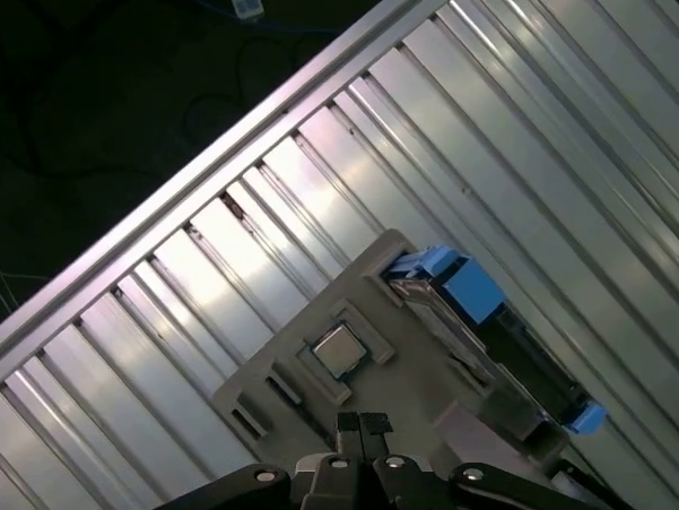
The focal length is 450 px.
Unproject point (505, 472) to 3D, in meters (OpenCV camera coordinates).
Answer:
(0.041, 0.054, 0.111)

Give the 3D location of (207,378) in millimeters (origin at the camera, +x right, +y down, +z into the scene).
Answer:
(-109, 102, 366)

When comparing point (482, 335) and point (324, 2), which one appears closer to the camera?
point (482, 335)

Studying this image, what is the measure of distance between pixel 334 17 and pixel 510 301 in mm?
1116

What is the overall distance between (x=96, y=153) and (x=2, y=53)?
0.360 m

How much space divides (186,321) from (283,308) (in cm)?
8.0

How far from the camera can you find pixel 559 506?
0.322 feet

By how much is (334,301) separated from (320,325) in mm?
23

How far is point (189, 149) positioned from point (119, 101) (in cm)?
22.9

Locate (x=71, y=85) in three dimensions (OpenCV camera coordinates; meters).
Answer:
(-0.716, -0.453, 1.177)

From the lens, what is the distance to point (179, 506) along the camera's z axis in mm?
95

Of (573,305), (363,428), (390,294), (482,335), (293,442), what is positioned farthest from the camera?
(573,305)

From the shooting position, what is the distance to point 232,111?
1.204 m

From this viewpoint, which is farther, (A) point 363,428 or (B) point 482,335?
(B) point 482,335

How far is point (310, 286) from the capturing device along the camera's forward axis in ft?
1.225

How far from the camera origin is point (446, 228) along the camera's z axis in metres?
0.384

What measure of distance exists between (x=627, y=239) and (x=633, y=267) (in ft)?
0.082

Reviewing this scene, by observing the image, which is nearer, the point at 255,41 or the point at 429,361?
the point at 429,361

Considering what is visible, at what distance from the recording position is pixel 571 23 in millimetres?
398

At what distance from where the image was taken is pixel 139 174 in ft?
3.881

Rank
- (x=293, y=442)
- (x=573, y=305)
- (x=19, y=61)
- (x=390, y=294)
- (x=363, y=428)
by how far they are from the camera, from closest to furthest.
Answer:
(x=363, y=428), (x=390, y=294), (x=293, y=442), (x=573, y=305), (x=19, y=61)

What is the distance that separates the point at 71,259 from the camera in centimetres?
116.4

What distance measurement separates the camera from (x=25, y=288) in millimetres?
1155
